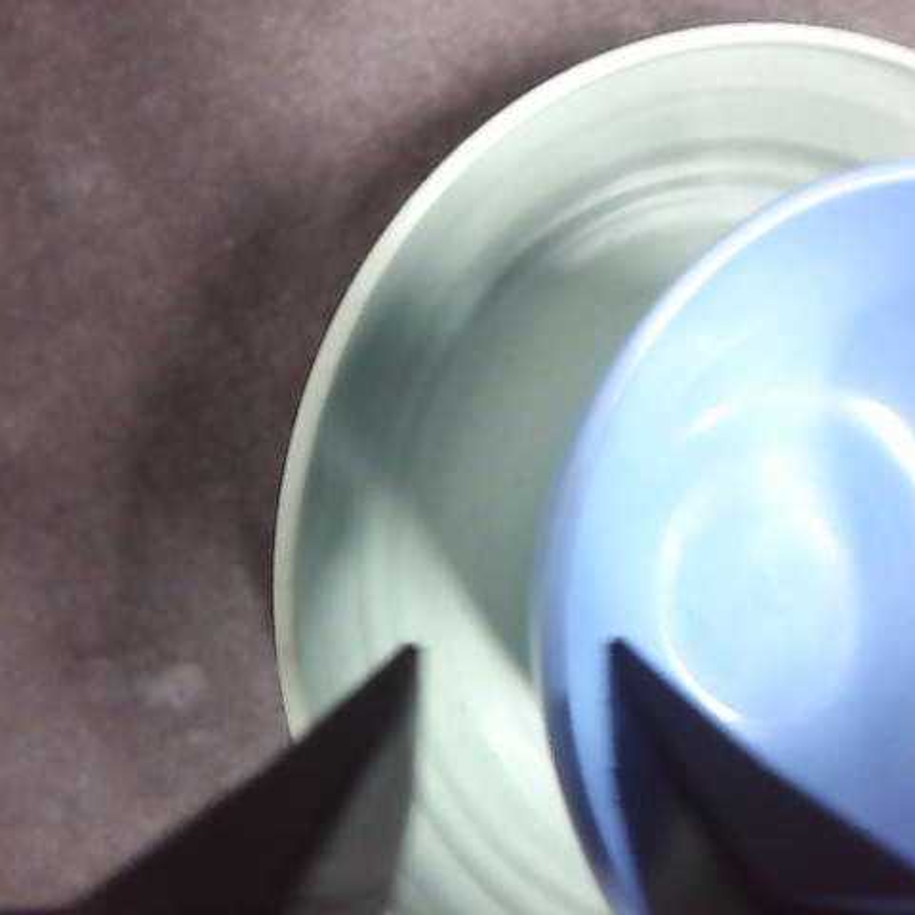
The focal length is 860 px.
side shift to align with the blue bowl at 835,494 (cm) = right 6
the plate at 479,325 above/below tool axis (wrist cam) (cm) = up 4
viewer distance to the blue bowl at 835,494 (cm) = 18
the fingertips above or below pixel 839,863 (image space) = above
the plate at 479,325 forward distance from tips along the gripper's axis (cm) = 6
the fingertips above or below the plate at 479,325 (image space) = below
